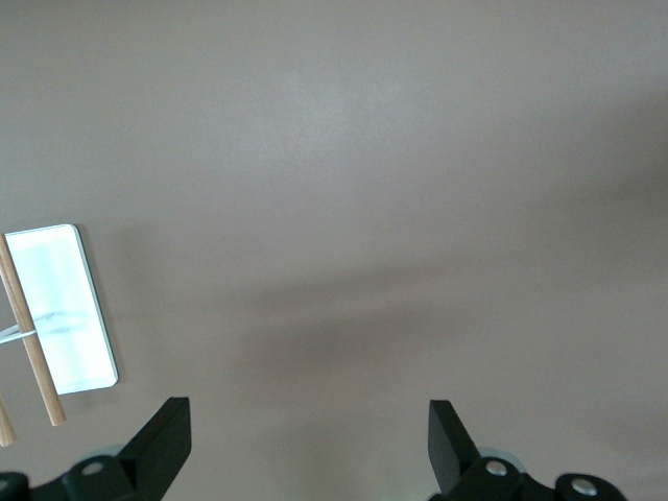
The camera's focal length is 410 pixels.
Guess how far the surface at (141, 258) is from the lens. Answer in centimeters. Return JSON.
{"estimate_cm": 55.6}
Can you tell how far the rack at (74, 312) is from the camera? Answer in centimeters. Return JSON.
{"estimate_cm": 57.0}
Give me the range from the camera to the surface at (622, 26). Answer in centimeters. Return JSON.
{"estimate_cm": 50.3}
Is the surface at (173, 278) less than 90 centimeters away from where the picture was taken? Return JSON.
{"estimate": true}
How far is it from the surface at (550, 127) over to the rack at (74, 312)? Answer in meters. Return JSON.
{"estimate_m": 0.699}
